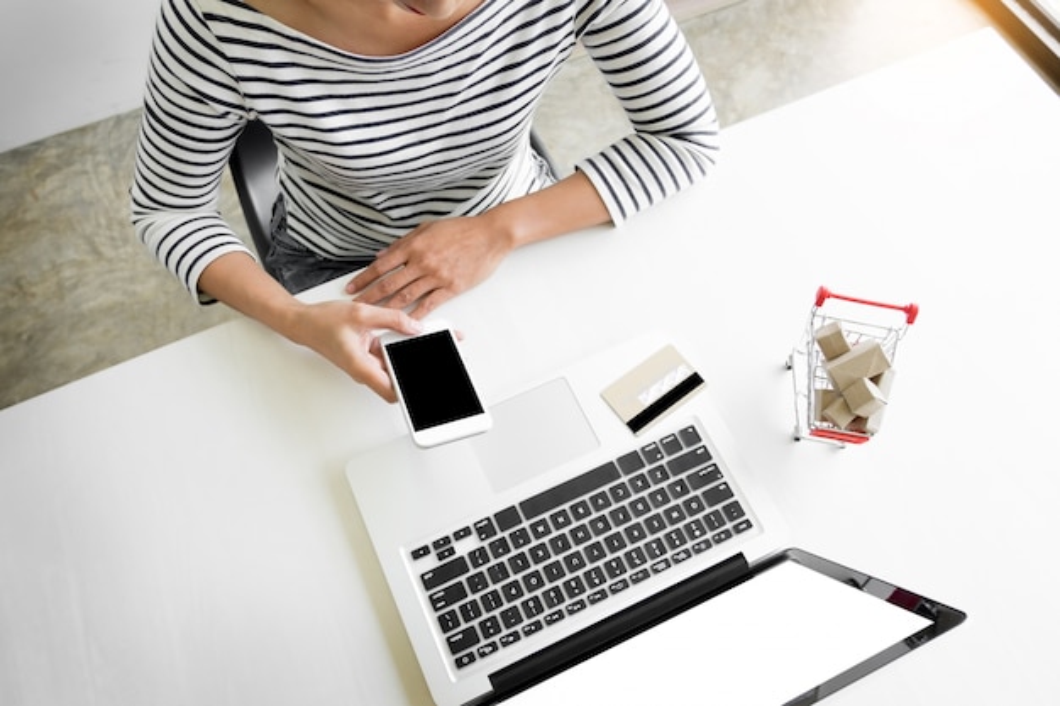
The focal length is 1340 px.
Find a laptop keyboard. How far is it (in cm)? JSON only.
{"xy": [578, 544], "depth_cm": 112.0}
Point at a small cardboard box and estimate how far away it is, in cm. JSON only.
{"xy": [857, 364], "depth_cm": 110.9}
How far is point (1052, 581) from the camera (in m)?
1.104
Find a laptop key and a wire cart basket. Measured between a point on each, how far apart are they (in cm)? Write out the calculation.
Laptop key: pixel (569, 490), depth: about 114.3 cm
Wire cart basket: pixel (813, 358), depth: about 113.9 cm
Gap in the image plane: about 23.6 cm
Depth gap = 114.3 - 113.9 = 0.4 cm
Total distance = sqrt(gap in the image plane^2 + depth gap^2) = sqrt(23.6^2 + 0.4^2) = 23.6 cm
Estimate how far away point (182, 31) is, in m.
1.117
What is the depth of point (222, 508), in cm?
114.8
